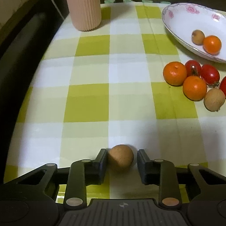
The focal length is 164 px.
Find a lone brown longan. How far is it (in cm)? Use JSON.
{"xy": [120, 158], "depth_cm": 14.3}
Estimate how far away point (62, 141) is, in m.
0.176
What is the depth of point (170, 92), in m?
0.206
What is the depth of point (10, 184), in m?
0.062
